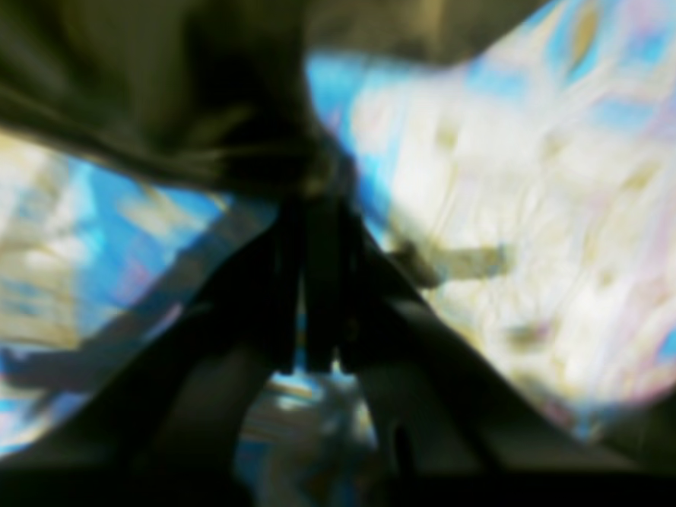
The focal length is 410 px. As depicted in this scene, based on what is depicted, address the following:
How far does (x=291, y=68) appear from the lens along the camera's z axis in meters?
0.101

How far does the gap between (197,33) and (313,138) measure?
36 millimetres

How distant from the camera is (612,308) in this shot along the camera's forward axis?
0.488ft

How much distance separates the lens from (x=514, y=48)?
0.109 metres

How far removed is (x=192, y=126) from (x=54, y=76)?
0.031m

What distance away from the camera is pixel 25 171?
3.92 inches

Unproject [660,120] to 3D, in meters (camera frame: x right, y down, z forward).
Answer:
(0.095, -0.039, 0.125)

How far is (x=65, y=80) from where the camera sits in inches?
3.59

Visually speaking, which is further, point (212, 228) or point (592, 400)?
point (592, 400)

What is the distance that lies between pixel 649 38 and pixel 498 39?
1.74 inches

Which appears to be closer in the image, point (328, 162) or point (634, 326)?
point (328, 162)

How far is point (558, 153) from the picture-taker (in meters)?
0.124

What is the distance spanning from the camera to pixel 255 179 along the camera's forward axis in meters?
0.108

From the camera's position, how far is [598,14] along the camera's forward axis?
0.109 m

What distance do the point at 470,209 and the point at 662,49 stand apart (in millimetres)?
67

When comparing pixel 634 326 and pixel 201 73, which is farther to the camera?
pixel 634 326

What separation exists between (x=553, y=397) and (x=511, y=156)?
3.80 inches

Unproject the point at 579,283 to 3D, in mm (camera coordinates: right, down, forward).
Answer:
(81, 10, 142)

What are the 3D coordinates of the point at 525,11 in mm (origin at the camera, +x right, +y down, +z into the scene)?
(47, -61, 106)

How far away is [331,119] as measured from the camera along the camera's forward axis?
0.354 feet

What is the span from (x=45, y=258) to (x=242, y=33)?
0.079m
